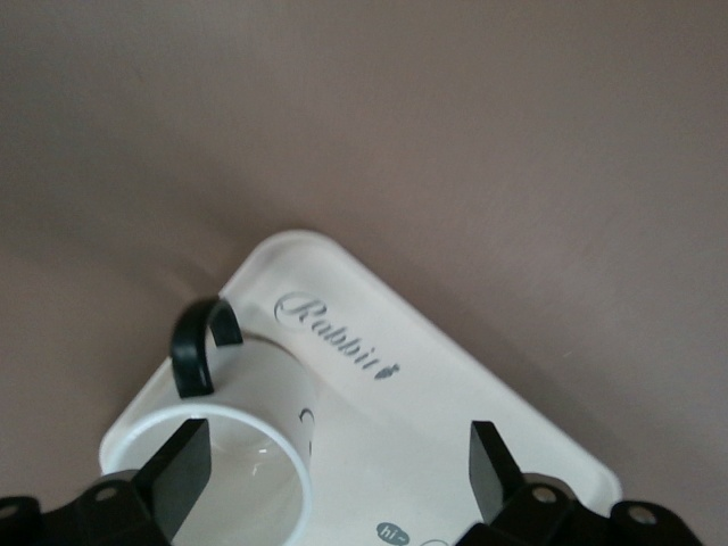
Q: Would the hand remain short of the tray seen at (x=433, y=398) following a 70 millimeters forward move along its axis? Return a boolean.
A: true
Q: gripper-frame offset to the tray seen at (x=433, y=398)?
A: 53 millimeters right, 26 millimeters down, 119 millimeters forward
